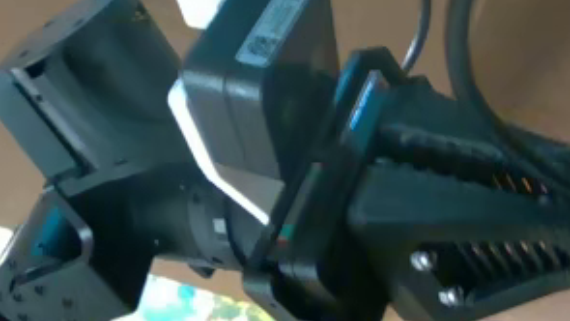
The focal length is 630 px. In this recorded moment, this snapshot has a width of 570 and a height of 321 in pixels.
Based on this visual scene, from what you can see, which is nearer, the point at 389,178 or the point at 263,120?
the point at 263,120

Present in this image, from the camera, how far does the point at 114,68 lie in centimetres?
22.9

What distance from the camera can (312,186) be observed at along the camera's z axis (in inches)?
7.58

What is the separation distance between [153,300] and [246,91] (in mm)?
2689

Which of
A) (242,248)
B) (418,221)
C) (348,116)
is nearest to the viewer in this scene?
(418,221)

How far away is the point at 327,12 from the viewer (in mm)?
183

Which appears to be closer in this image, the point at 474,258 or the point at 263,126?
the point at 263,126

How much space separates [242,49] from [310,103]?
0.040 metres

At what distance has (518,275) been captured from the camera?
0.190 meters

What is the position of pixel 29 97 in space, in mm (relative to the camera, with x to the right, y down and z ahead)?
(-97, -24, 232)

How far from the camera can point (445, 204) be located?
0.582 feet

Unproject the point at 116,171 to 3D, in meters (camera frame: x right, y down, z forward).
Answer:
(-0.066, 0.004, 0.243)

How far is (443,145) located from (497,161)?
0.051ft

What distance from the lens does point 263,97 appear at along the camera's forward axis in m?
0.157

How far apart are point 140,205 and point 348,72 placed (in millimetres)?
104

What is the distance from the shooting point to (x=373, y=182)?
0.616 feet

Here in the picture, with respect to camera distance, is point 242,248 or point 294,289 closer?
point 294,289

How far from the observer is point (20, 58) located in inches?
9.36

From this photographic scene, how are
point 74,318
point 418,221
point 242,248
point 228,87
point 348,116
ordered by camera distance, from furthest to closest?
1. point 74,318
2. point 242,248
3. point 348,116
4. point 418,221
5. point 228,87

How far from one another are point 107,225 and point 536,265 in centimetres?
16.7

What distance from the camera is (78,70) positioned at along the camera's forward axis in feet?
0.733

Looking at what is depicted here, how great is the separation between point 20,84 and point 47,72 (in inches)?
0.66

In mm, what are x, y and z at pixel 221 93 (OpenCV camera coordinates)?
(-16, -17, 159)
